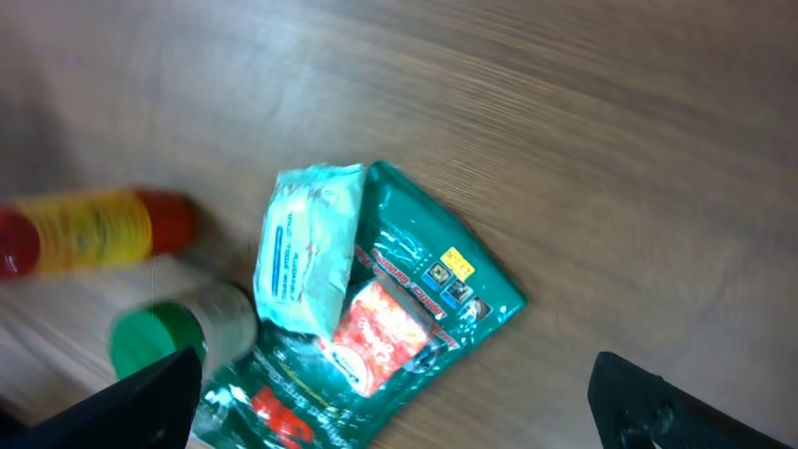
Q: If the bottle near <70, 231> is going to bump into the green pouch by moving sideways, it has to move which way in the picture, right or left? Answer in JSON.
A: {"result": "right"}
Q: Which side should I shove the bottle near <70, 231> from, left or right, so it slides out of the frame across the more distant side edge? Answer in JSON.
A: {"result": "left"}
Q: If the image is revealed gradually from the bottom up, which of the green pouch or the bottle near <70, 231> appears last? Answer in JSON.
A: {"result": "the bottle"}
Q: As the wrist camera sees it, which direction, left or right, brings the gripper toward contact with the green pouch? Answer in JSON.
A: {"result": "left"}
